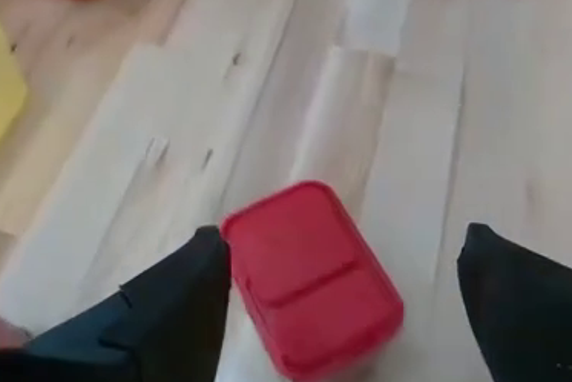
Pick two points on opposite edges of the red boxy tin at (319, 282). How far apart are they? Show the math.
True size ~ 4.8 cm
Opposite edges: (252, 319), (373, 254)
Size in the image = sqrt((373 - 252)**2 + (319 - 254)**2) = 137 px
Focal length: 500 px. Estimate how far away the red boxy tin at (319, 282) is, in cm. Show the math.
Distance from the camera = focal length * true size / size in the image = 500 * 4.8 / 137 = 17.5 cm
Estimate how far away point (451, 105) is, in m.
0.313
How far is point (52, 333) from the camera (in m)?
0.062
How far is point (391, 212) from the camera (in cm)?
27.6
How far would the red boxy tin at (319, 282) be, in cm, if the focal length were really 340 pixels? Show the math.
Distance from the camera = focal length * true size / size in the image = 340 * 4.8 / 137 = 11.9 cm
